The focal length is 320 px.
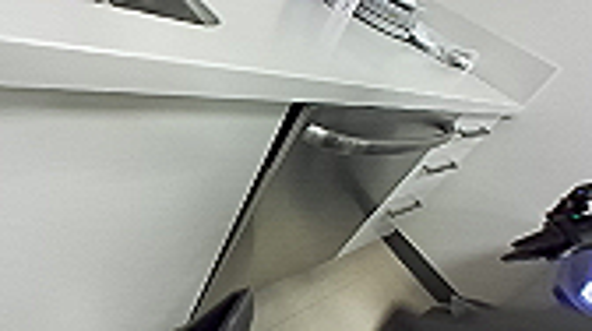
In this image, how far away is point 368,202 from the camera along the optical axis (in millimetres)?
1016

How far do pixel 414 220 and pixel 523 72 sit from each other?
2.478 ft

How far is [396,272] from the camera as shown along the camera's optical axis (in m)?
1.546

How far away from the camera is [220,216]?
0.609 meters

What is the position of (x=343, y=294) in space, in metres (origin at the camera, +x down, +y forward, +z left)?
(0.530, 1.318, -0.197)

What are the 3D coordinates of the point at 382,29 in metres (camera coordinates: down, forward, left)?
(-0.456, 1.071, -0.290)

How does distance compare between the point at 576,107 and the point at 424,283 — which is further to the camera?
the point at 424,283

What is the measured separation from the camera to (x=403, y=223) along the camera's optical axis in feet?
5.166

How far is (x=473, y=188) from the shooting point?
4.389ft

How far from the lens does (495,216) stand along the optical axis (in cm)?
129.8

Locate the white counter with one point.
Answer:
[181, 58]

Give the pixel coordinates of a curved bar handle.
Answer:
(378, 146)

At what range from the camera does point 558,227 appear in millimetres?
594

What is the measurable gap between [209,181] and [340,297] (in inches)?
38.78

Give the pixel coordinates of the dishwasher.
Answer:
(354, 198)

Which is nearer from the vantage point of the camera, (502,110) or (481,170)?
(502,110)

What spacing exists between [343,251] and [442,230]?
0.490 m

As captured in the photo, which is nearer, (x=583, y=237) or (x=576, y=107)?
(x=583, y=237)

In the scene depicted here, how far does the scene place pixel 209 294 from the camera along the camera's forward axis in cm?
81.5

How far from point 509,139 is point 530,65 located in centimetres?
27.5
